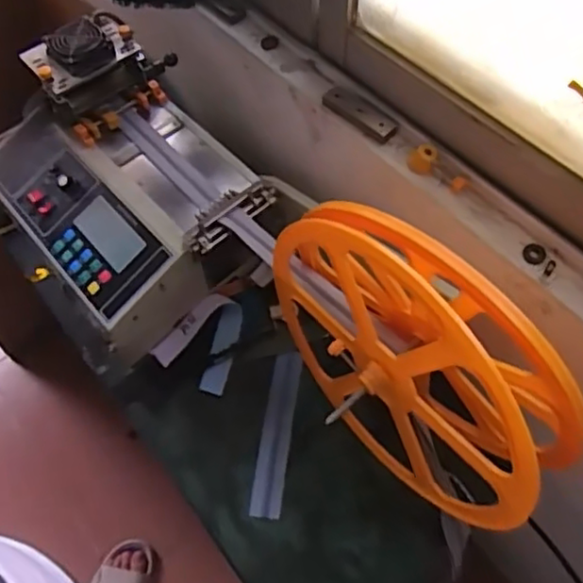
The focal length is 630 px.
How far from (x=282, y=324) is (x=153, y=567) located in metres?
0.569

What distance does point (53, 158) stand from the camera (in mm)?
923

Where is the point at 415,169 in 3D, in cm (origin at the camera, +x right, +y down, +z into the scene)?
(14.7, -14.6, 73.6)

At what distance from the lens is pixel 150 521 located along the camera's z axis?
1.291 metres

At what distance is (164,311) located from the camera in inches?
35.83

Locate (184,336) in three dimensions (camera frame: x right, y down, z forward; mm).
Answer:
(-158, 61, 948)

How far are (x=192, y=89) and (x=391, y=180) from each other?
15.03 inches

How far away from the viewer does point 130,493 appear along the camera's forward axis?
4.319 ft

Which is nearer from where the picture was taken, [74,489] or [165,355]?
[165,355]

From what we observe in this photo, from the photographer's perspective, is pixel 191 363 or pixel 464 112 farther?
pixel 191 363

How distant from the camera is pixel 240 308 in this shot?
95.3 cm

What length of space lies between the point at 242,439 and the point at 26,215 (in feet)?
1.453

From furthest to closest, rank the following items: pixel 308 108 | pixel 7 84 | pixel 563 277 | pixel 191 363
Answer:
pixel 7 84
pixel 191 363
pixel 308 108
pixel 563 277

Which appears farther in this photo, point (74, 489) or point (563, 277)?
point (74, 489)

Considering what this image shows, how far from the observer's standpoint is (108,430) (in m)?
1.366

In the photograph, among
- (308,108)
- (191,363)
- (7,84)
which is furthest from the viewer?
(7,84)

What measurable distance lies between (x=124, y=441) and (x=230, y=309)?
55.4 cm

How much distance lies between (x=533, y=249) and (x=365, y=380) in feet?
0.755

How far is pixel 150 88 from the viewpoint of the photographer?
0.944m

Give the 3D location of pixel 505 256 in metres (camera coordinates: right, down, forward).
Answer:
(0.234, -0.041, 0.693)

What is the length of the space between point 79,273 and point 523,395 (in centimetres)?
58.2

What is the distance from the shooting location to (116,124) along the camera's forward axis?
932 millimetres

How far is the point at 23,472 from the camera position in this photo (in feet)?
4.439
